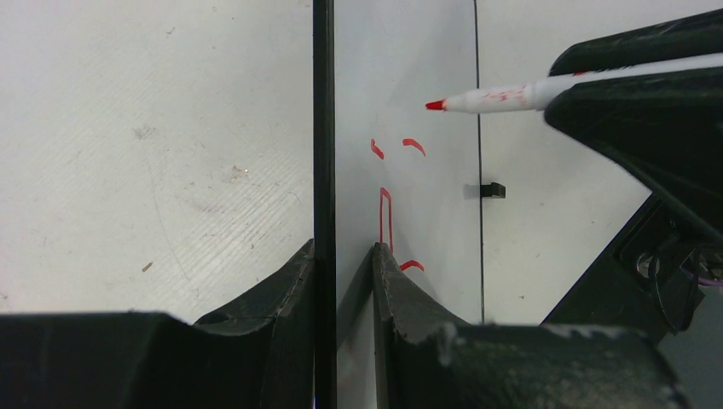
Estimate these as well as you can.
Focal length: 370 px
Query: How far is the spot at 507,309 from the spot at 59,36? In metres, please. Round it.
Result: 0.53 metres
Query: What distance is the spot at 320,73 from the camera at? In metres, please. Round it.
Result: 0.13 metres
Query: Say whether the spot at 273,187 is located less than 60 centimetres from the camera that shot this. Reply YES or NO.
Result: YES
